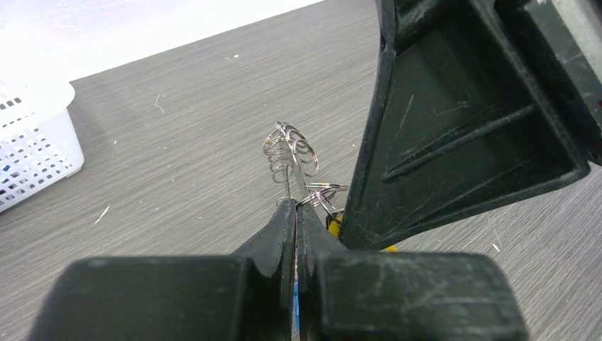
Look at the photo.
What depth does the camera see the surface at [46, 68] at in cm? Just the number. 35.8
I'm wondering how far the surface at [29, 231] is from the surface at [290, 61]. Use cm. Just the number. 43.8
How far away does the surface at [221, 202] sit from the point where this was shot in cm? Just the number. 35.0
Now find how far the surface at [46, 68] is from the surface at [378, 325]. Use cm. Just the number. 47.1
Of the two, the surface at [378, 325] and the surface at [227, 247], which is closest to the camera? surface at [378, 325]
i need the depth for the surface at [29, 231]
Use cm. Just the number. 33.3
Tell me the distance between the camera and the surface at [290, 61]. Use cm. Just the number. 54.5
